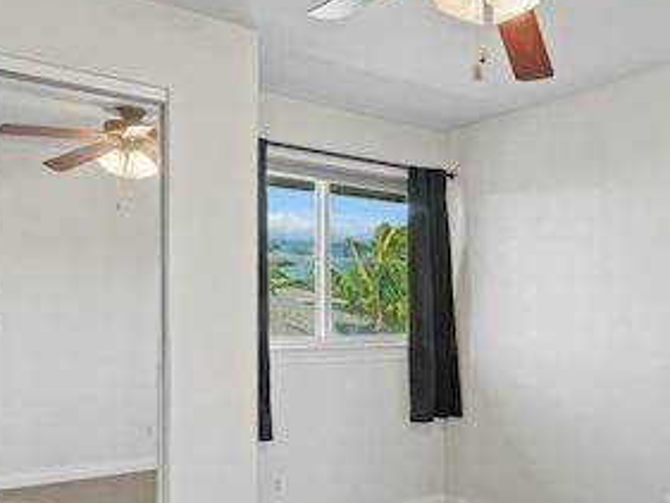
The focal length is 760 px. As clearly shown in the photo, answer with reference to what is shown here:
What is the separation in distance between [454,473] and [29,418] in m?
2.60

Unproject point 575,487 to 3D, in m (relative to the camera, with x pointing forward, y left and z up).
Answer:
(3.82, -1.27, -1.26)

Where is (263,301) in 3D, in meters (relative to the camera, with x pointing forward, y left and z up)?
(4.22, 0.35, -0.28)

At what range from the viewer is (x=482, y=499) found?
4.45 meters

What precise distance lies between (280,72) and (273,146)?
47cm

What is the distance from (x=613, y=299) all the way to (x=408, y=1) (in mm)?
1758

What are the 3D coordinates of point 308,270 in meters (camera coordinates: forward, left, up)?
(4.56, 0.13, -0.12)

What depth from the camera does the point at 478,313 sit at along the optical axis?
459cm

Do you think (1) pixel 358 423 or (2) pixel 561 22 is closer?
(2) pixel 561 22

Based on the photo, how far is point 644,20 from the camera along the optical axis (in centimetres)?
298

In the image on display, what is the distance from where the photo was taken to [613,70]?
3579mm

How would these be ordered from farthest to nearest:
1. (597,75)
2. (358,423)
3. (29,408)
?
1. (358,423)
2. (597,75)
3. (29,408)

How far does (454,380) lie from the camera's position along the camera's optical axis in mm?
4656

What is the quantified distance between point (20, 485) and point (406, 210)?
264cm

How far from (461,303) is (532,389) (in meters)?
0.79

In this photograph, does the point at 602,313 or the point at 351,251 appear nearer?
the point at 602,313

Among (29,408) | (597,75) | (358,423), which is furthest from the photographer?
(358,423)

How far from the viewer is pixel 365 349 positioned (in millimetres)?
4614

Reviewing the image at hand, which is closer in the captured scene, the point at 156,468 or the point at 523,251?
the point at 156,468

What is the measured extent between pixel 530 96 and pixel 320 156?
4.01ft

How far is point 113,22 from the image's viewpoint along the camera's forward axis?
3.17 meters

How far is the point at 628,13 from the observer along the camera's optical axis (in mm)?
2926

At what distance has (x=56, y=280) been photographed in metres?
3.11
